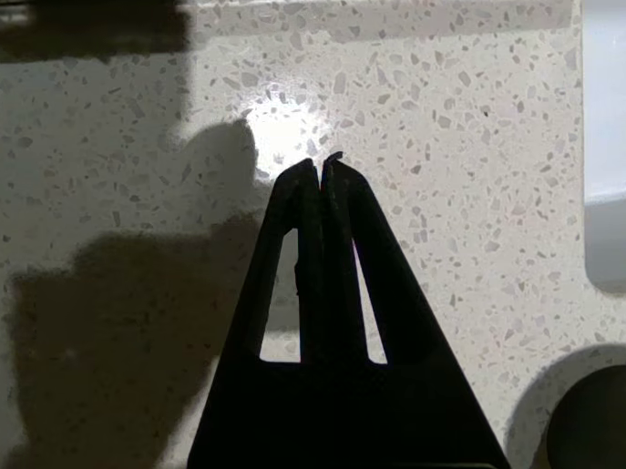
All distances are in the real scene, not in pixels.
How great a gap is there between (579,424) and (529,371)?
2.5 centimetres

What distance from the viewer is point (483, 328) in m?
0.236

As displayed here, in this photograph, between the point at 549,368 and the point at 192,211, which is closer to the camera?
the point at 192,211

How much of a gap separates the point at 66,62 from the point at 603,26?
0.331 m

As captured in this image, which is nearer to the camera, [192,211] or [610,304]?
[192,211]

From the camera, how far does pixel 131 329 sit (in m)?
0.208

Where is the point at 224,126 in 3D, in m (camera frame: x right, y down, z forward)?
(-0.031, -0.037, 0.201)

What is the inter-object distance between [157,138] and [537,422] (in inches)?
7.35

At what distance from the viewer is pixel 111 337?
0.679 feet

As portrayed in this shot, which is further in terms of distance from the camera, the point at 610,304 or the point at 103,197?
the point at 610,304

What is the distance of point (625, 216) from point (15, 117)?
0.310 meters

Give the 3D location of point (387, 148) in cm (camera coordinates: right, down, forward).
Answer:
(2.6, -3.1, 21.4)

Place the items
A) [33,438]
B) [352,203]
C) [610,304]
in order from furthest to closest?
[610,304], [33,438], [352,203]

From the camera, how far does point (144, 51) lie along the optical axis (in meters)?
0.191

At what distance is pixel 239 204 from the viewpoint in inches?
8.15

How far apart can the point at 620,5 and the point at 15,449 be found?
40.8cm

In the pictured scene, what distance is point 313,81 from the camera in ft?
0.670

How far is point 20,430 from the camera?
20.7 centimetres

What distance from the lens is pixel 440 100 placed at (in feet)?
0.703

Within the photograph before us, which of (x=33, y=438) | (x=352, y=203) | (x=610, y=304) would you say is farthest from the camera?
(x=610, y=304)

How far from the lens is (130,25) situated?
188mm

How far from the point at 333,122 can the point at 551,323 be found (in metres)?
0.118

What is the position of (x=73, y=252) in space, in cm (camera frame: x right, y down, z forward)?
(-8.3, 0.6, 19.9)
